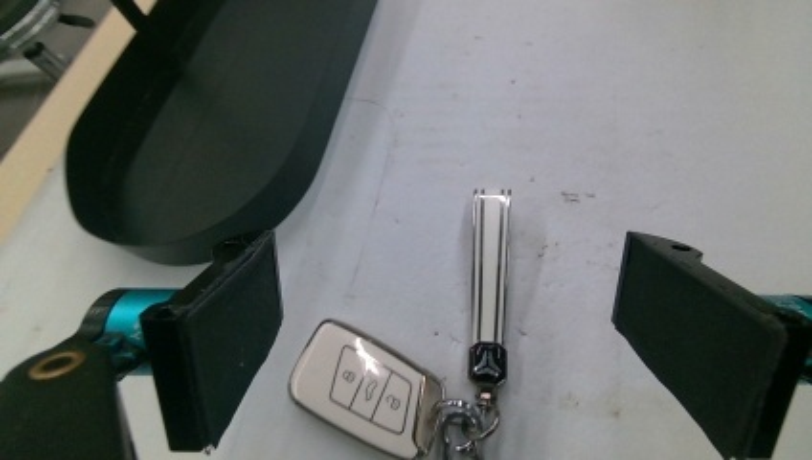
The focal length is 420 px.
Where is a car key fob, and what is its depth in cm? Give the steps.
Position in the image: (370, 382)
Opposite edges: (301, 354), (435, 427)
Apparent size = √((435 - 301)² + (427 - 354)²) = 153 px
True size ≈ 6.5 cm
Distance from the camera = focal length · true size / apparent size = 420 · 6.5 / 153 = 17.8 cm
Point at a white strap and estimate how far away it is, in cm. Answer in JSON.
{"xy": [489, 267], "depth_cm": 19.5}
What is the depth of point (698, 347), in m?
0.073
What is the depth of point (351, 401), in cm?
17.2
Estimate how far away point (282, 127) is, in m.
0.263
